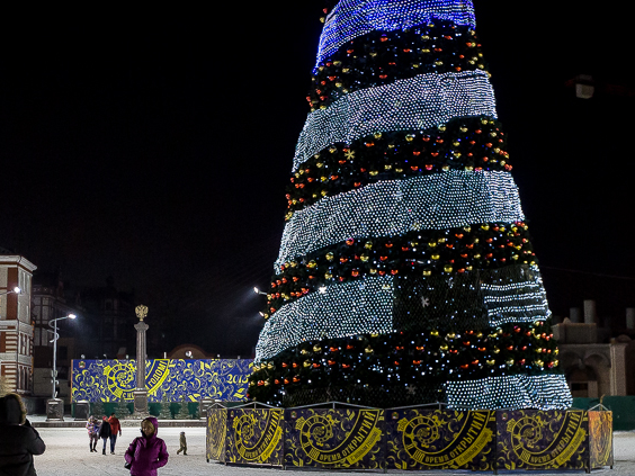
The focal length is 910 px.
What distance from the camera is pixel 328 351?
20.7m

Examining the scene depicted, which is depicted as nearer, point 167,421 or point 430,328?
point 430,328

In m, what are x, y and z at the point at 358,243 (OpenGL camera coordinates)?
(0.93, -0.13, -20.73)

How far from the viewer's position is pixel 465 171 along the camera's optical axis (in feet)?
68.1

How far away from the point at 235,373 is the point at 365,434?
4380cm

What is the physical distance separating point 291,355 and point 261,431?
2007mm

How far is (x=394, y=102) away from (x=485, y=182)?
9.26 feet

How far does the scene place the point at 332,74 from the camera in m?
22.5

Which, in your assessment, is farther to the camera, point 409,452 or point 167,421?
point 167,421

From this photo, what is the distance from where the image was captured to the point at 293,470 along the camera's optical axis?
1923cm

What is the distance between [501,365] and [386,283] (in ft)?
10.0

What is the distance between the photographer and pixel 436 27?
71.7 feet

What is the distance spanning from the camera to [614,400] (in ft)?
158

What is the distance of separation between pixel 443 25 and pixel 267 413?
9925 mm

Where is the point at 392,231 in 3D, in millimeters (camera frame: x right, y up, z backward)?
(1669, 143, -20493)

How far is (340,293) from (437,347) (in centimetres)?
258

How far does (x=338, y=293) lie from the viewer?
68.5 feet

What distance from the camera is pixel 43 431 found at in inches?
1810

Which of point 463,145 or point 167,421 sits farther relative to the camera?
point 167,421

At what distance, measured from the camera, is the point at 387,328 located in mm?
20267

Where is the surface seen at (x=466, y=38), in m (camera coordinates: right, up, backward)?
(3.51, 4.69, -22.00)
